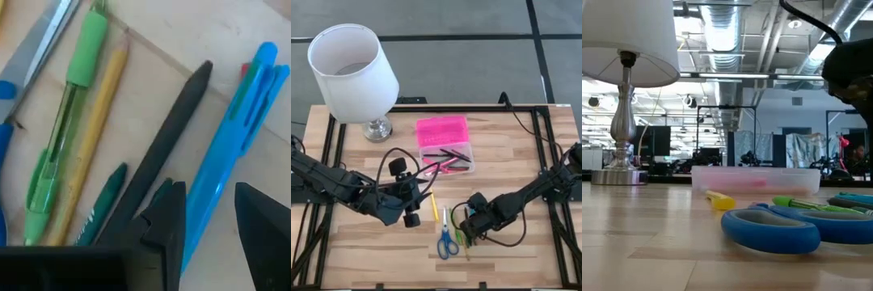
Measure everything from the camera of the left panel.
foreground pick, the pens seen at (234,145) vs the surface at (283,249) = surface at (283,249)
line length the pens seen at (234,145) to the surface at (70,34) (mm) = 100
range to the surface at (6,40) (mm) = 153
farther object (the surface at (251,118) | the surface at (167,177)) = surface at (167,177)
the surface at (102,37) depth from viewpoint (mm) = 132
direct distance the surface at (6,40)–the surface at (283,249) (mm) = 163
